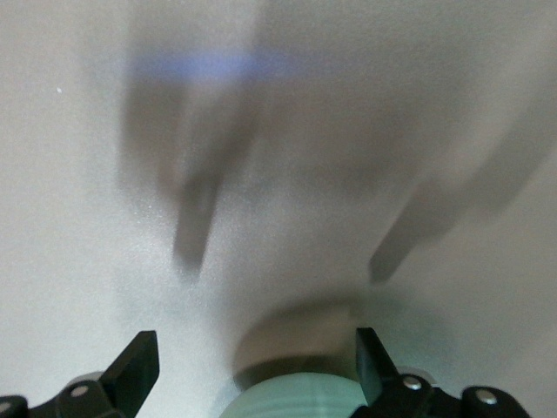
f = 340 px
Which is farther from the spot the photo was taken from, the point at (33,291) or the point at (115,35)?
the point at (33,291)

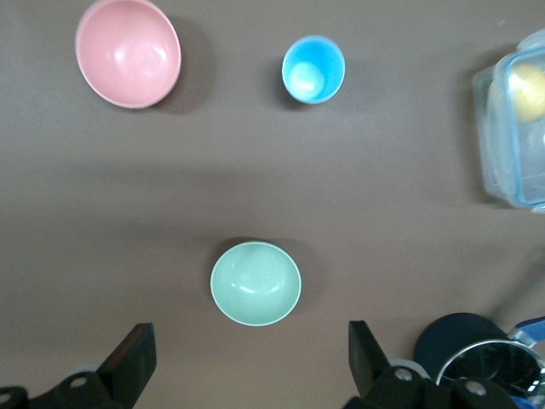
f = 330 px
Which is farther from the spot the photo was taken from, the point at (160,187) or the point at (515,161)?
the point at (160,187)

